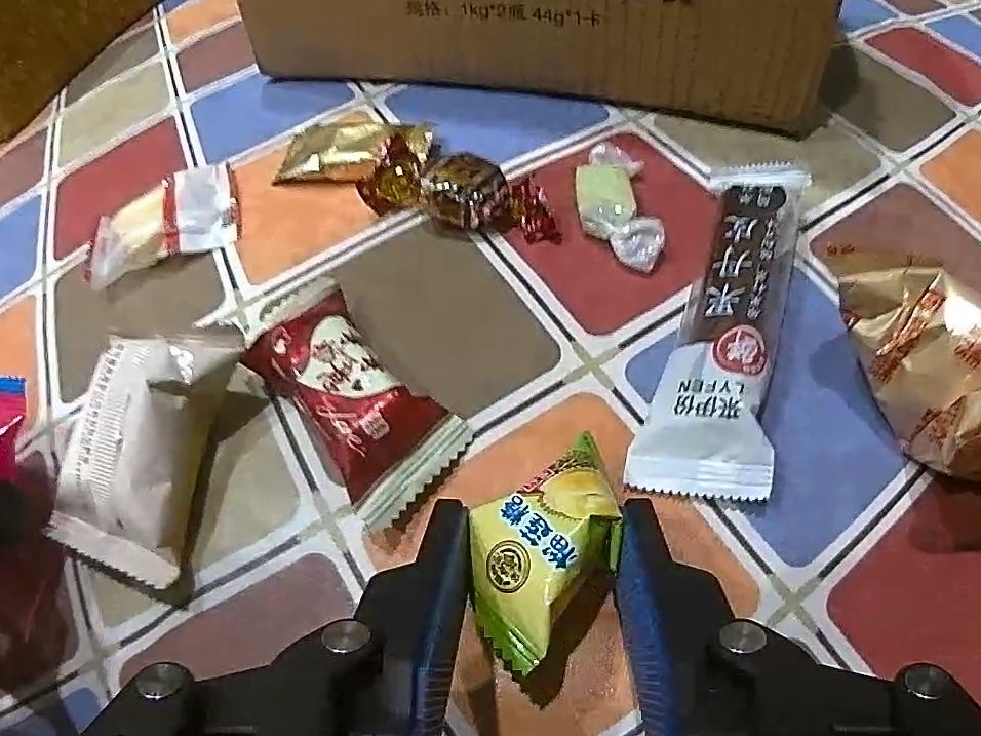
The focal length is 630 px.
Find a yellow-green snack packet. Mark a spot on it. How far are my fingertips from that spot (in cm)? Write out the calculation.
Where the fingertips would meet: at (547, 522), depth ≈ 12.9 cm
Yellow-green snack packet: at (541, 537), depth ≈ 10.8 cm
Forward = object depth − fingertip depth = 10.8 − 12.9 = -2.1 cm
Right of the fingertips ≈ -0.1 cm
Down from the fingertips ≈ -0.3 cm
Straight-line distance = √(forward² + right² + down²) = √((-2.1)² + (-0.1)² + (-0.3)²) = 2.1 cm
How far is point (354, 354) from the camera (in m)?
0.142
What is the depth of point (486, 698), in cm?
11.5
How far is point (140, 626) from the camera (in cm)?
12.0
